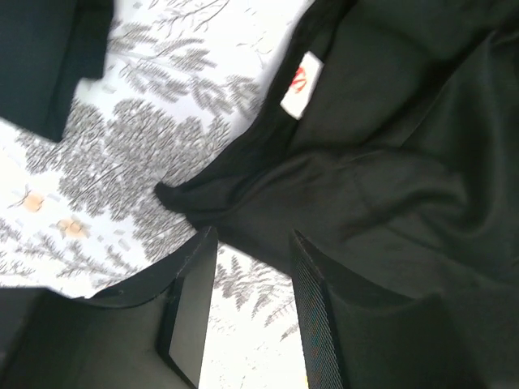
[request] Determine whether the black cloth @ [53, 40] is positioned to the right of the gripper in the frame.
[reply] Nope
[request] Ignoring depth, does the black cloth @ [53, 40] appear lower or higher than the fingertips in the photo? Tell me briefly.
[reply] In the photo, the black cloth @ [53, 40] appears higher than the fingertips.
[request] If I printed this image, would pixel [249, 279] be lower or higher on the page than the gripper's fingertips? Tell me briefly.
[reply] In the image, pixel [249, 279] appears lower than the gripper's fingertips.
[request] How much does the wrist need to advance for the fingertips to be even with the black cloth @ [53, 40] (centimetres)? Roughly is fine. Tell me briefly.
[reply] Around 7 centimeters to go.
